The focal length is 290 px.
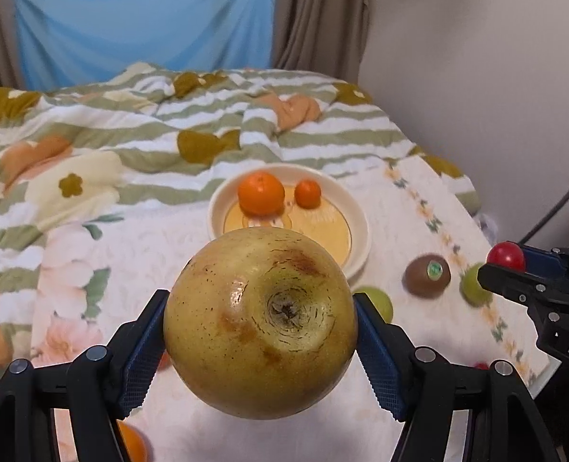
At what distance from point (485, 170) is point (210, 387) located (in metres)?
1.048

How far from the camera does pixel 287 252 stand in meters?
0.089

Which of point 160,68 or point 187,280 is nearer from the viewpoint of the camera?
point 187,280

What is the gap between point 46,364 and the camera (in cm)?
21.0

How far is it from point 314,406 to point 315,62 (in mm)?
1555

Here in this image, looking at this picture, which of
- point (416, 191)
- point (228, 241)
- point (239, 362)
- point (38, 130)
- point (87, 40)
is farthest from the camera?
point (87, 40)

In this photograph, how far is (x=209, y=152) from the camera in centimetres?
71.7

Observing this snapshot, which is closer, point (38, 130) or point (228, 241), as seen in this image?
point (228, 241)

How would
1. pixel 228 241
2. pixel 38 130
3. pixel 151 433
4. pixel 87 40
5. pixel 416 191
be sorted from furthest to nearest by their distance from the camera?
pixel 87 40 → pixel 38 130 → pixel 416 191 → pixel 151 433 → pixel 228 241

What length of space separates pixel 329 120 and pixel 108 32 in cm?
113.3

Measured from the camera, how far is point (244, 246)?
9.0 cm

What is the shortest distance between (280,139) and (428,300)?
2.202ft

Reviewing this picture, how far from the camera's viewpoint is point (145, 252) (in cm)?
32.7

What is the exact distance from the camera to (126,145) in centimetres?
70.4

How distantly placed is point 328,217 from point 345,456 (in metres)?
0.296

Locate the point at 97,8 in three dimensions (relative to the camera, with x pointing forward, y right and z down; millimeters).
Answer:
(851, -847, -1028)

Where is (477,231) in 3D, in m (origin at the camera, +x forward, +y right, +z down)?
(0.418, 0.326, 0.004)

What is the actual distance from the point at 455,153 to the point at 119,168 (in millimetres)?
1089

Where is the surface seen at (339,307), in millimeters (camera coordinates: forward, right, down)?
(88, 17, 24)

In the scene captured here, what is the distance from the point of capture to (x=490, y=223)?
32.11 inches

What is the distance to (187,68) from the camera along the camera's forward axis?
1.292 meters

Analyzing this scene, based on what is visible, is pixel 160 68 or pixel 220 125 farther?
pixel 160 68

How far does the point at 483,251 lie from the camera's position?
1.298ft
